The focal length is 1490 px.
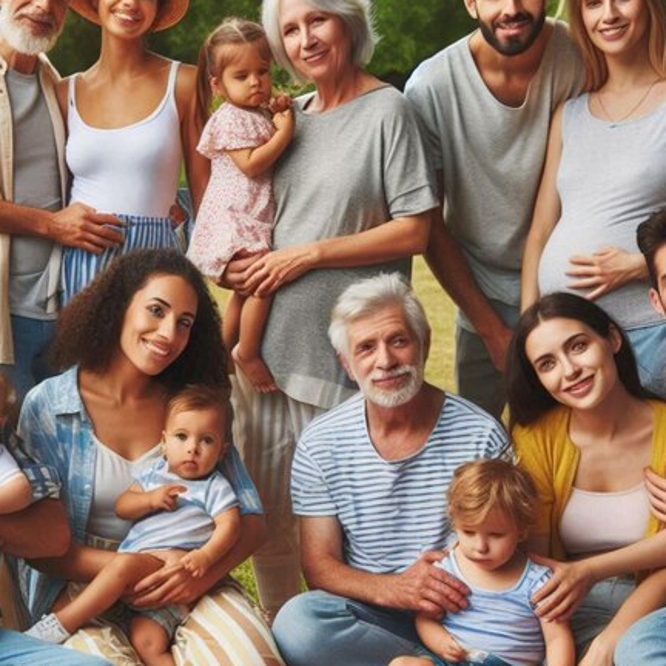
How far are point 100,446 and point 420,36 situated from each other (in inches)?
817

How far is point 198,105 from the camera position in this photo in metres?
4.83

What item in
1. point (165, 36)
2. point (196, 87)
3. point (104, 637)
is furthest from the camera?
point (165, 36)

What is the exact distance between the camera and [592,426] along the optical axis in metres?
4.26

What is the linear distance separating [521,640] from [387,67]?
21.4 m

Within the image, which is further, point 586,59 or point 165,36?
point 165,36

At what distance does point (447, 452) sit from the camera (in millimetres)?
4292

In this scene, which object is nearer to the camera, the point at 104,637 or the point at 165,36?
the point at 104,637

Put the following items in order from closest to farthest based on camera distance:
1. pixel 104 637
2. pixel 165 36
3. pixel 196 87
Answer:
pixel 104 637, pixel 196 87, pixel 165 36

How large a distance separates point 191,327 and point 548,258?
1.13 metres

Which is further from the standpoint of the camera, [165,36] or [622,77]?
[165,36]

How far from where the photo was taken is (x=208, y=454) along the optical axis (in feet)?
13.9

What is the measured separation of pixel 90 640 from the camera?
405 centimetres

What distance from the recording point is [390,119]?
4.49m

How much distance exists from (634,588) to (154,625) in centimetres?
137

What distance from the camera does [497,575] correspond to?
4.10 meters

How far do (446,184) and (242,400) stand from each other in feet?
3.18

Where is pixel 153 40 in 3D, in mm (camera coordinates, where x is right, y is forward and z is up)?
(-2834, 23547, 4607)

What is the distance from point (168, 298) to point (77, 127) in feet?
2.66

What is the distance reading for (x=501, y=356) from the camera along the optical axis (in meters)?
4.94

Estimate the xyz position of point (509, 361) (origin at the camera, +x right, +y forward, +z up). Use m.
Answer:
(0.51, 4.32, -0.08)

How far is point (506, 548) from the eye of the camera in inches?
159

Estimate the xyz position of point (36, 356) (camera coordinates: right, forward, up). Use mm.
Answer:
(-963, 4812, -77)
